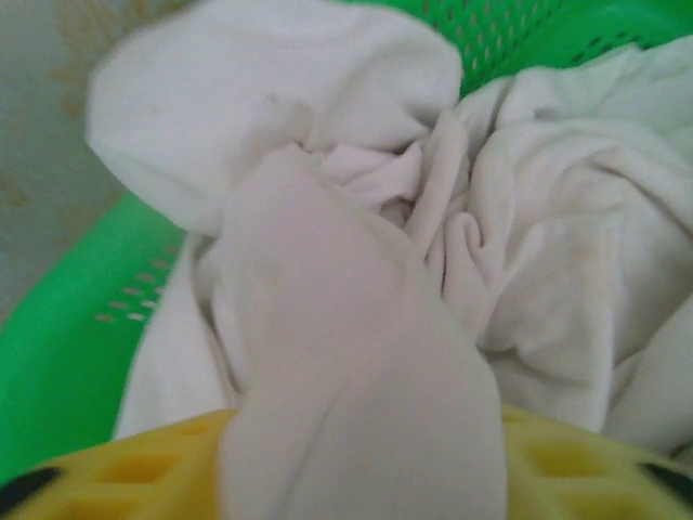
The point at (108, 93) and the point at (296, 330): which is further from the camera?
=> point at (108, 93)
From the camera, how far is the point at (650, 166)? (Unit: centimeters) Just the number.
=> 13
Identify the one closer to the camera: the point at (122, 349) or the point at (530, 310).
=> point at (530, 310)
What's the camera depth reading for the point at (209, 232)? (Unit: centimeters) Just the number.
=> 13
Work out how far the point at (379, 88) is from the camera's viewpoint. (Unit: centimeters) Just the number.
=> 13
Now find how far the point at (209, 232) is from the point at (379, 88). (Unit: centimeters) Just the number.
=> 7
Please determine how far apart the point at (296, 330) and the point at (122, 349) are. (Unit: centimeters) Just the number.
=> 13
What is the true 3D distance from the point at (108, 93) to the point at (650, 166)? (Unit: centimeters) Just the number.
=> 16
